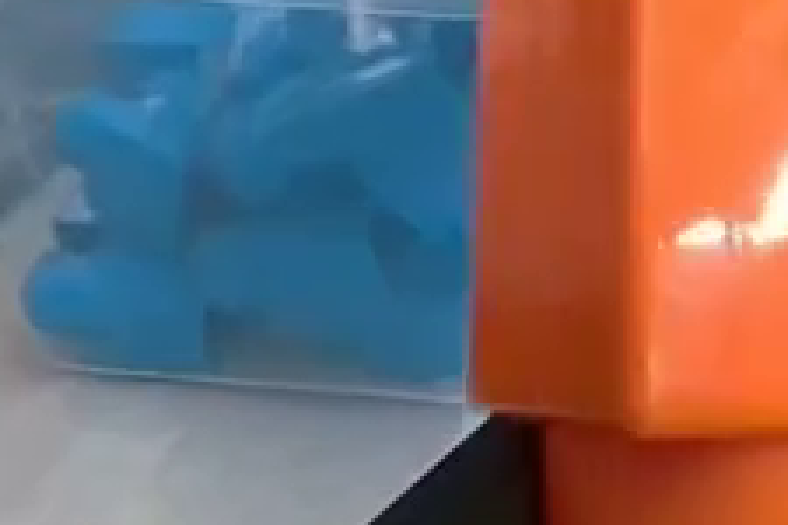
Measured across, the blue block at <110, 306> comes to 2.1 inches.
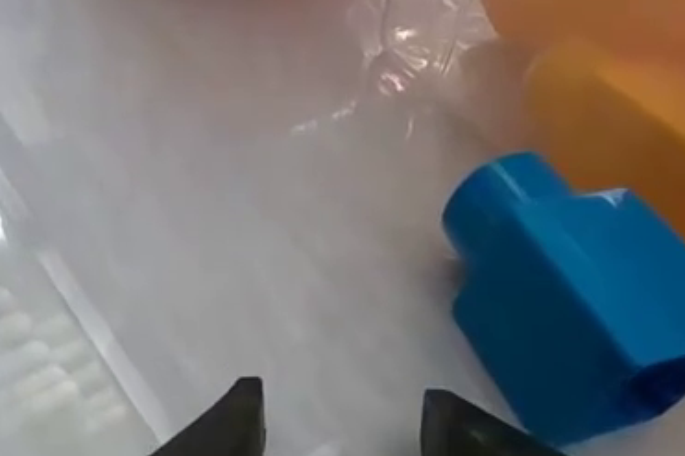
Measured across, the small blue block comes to 2.4 inches.
